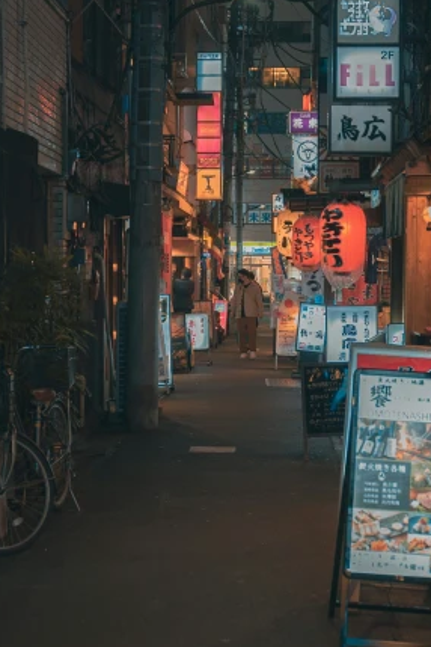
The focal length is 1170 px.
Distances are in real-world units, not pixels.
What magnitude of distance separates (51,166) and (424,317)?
683cm

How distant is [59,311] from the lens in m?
10.5

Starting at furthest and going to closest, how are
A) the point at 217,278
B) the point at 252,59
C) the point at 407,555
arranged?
the point at 217,278, the point at 252,59, the point at 407,555

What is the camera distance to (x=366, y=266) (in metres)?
24.8

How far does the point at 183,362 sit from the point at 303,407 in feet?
40.6

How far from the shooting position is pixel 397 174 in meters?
19.6

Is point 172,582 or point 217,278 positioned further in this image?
point 217,278

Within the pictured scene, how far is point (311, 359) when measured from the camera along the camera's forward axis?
23.2m

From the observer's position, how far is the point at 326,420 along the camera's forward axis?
46.2 feet

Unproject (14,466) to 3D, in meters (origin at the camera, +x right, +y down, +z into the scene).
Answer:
(-1.66, 1.18, 9.74)

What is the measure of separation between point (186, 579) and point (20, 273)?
318cm

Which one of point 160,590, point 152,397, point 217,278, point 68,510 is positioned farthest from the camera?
point 217,278

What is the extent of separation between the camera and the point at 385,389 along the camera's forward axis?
24.4 ft

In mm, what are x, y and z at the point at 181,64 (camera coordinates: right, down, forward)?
(-1012, -7714, 34351)

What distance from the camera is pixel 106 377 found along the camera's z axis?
18.4m

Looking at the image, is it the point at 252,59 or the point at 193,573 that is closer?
the point at 193,573

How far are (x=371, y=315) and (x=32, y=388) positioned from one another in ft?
28.5

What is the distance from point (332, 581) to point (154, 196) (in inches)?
373

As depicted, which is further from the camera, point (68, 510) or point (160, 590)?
point (68, 510)

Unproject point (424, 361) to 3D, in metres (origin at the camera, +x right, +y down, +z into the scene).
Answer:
(1.46, 0.26, 8.20)

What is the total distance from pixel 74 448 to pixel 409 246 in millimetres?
6944

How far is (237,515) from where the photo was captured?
11.2 metres

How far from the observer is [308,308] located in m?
23.5
